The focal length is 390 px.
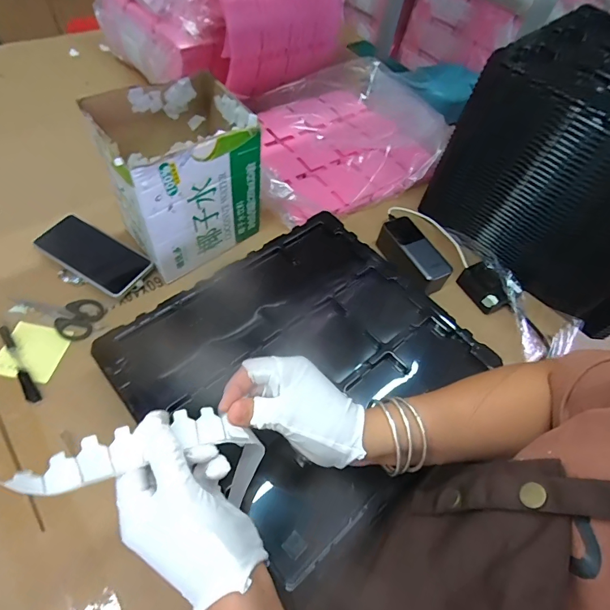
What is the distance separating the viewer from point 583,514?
22.7 centimetres

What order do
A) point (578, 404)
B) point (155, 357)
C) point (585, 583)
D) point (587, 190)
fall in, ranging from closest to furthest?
point (585, 583) < point (578, 404) < point (155, 357) < point (587, 190)

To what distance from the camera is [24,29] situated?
171.3 centimetres

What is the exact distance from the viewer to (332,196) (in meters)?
0.700

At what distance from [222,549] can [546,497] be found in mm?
207

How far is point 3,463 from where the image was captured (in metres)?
0.437

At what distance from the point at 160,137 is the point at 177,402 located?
0.390 metres

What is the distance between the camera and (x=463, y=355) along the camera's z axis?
495 mm

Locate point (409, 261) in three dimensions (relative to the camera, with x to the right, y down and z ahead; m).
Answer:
(0.162, -0.067, 0.610)

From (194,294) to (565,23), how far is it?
2.308 ft

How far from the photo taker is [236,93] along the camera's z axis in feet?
2.526

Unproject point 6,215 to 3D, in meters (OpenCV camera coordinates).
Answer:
(-0.473, -0.142, 0.623)

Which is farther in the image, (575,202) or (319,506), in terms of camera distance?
(575,202)

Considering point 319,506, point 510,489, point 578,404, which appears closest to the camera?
point 510,489

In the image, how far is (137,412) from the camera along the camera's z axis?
419 millimetres

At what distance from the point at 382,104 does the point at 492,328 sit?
542mm

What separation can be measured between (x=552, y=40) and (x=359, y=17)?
1.692 metres

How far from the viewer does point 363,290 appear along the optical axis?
20.67 inches

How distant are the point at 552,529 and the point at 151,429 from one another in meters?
0.267

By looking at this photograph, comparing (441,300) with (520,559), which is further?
(441,300)

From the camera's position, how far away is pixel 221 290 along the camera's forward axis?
19.69 inches

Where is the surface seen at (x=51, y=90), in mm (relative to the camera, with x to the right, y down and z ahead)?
(-527, -445, 817)
